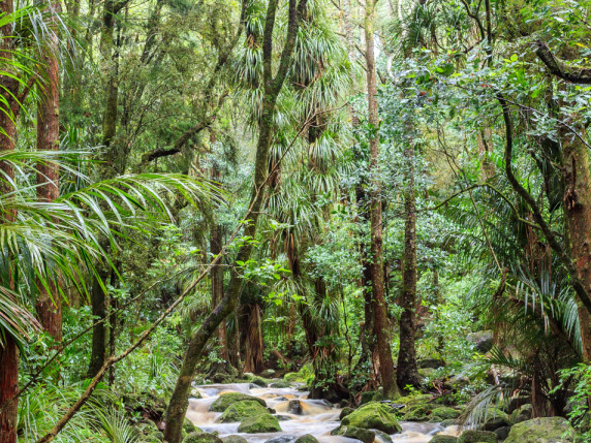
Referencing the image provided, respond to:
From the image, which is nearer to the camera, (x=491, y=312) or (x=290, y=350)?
(x=491, y=312)

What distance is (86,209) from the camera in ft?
16.9

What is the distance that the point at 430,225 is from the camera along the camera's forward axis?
53.3ft

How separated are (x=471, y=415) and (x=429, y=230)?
483 centimetres

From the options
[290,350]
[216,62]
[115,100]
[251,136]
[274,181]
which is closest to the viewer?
[115,100]

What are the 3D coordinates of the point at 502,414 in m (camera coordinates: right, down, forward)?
(3.60, 3.36, 12.81)

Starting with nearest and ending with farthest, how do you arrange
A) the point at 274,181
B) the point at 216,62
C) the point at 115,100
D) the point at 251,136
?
the point at 115,100, the point at 216,62, the point at 274,181, the point at 251,136

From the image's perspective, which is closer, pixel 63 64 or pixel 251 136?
pixel 63 64

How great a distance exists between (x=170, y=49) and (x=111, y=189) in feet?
19.3

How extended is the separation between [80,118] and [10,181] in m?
5.02

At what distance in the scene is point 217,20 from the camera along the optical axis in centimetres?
1092

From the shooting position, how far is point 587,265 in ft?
28.9

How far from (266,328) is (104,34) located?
50.2 ft

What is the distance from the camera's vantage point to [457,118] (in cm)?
1026

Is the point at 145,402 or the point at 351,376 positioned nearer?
the point at 145,402

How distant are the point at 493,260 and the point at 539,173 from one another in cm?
136

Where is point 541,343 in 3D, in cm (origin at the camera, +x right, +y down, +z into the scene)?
(338, 168, 1015)

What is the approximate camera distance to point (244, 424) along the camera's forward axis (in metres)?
13.7

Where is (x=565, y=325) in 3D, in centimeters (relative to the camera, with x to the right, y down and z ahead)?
(352, 136, 965)

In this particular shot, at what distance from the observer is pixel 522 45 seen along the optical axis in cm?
707

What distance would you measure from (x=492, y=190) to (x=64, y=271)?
6.80 m

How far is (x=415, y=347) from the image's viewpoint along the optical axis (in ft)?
54.0

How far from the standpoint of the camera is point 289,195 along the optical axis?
1716cm
